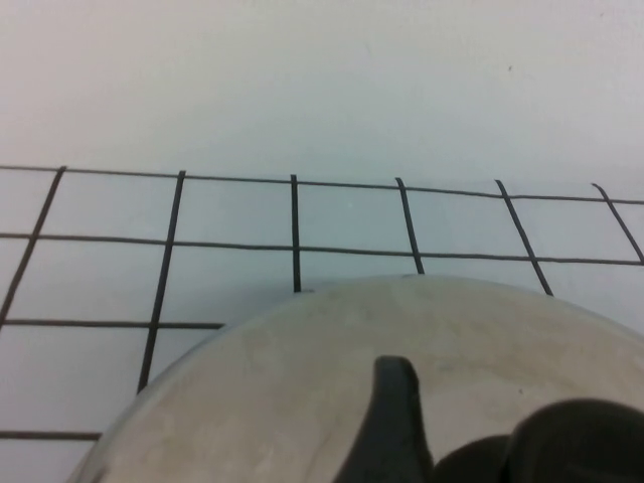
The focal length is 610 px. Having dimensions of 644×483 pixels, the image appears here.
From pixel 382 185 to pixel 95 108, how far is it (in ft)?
0.438

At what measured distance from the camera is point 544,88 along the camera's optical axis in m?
0.285

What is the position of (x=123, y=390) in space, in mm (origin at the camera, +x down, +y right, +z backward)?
(42, -57, -180)

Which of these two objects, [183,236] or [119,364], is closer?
[119,364]

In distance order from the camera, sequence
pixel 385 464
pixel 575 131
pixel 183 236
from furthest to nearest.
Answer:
pixel 575 131 > pixel 183 236 > pixel 385 464

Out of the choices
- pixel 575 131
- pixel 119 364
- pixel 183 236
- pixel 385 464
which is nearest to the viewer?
pixel 385 464

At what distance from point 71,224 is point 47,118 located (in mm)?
65

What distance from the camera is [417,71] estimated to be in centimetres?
27.5

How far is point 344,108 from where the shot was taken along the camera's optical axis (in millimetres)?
282

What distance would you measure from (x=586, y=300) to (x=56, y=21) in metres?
0.236

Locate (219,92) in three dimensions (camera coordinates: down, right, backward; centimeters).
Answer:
(-7.0, -4.4, -27.2)

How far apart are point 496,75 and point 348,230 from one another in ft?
0.338

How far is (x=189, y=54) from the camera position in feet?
0.855

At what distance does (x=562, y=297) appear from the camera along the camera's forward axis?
0.767 ft

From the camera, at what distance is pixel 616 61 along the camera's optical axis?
0.921 feet

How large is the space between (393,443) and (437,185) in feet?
0.723

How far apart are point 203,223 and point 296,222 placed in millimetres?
38

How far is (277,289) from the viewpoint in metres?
0.219

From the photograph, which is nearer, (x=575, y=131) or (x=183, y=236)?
(x=183, y=236)

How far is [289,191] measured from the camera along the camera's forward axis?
0.887 feet

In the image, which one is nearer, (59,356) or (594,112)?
(59,356)

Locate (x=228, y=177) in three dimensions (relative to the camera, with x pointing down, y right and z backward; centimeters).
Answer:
(-3.3, -4.0, -27.5)

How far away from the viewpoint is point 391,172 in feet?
0.985
